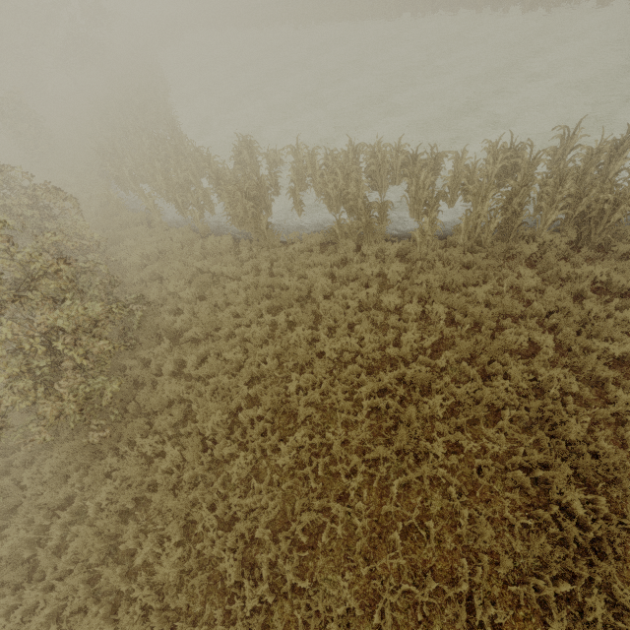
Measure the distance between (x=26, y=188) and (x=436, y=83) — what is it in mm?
21063

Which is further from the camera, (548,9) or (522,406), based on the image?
(548,9)

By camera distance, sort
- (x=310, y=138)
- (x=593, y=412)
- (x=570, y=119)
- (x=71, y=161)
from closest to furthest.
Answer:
(x=593, y=412) < (x=570, y=119) < (x=310, y=138) < (x=71, y=161)

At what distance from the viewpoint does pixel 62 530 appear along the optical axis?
22.5 feet

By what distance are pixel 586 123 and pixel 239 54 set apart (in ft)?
101

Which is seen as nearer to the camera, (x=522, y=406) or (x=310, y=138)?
(x=522, y=406)

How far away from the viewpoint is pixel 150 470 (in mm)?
7188

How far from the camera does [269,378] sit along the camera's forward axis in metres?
8.09

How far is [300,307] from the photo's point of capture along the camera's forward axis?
9367 millimetres

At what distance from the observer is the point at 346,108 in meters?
18.8

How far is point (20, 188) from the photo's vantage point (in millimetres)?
10148

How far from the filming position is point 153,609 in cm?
580

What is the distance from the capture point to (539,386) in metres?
6.88

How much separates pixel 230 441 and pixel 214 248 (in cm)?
706

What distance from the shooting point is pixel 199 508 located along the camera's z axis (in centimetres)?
654

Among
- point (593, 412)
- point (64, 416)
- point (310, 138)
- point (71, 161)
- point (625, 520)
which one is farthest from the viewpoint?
point (71, 161)

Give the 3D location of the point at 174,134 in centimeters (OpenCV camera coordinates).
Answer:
(-804, -1036, 1806)

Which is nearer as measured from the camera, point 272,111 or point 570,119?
point 570,119

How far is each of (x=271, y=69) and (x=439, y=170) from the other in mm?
22136

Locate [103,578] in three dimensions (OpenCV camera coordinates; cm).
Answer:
(-418, 521, 624)

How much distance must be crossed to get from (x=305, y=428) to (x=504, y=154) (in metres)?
10.4

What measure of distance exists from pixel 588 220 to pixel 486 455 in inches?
270
